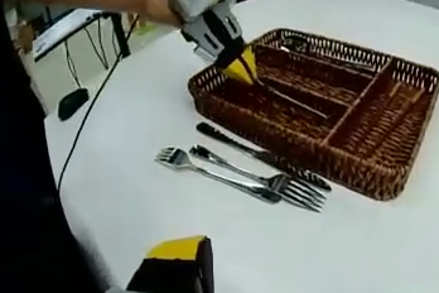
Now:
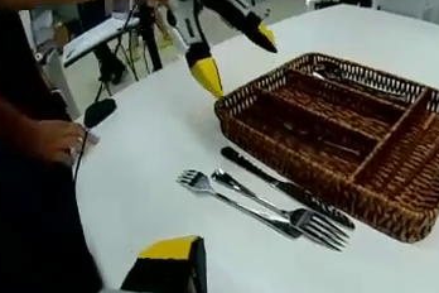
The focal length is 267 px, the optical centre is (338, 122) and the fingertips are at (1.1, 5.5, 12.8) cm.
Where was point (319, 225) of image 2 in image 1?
[298, 189]
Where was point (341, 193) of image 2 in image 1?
[315, 157]
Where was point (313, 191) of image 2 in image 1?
[288, 157]
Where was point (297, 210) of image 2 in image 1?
[274, 176]
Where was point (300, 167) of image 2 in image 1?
[275, 135]
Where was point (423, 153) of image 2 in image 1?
[391, 118]
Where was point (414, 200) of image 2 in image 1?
[385, 161]
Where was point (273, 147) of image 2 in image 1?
[248, 118]
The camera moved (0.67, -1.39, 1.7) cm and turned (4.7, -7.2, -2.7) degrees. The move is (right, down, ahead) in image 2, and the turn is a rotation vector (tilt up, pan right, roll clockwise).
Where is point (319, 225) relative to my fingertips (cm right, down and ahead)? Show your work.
Match in image 1: (298, 189)
Lens distortion: too large to triangulate
Depth by eye ≈ 27.7 cm
Right of the camera ≈ -2.0 cm
Down from the camera ≈ 11.3 cm
From the fingertips = (right, down, depth) - fingertips = (-2.0, 11.3, 27.7) - (1.1, 5.5, 12.8) = (-3.1, 5.8, 14.9) cm
Between the fingers? no
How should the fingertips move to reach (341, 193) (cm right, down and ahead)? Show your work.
Match in image 1: (315, 157)
Lens distortion: too large to triangulate
Depth by eye ≈ 28.6 cm
Right of the camera ≈ 0.3 cm
Down from the camera ≈ 7.8 cm
From the fingertips = (right, down, depth) - fingertips = (0.3, 7.8, 28.6) - (1.1, 5.5, 12.8) = (-0.8, 2.3, 15.8) cm
Between the fingers? no
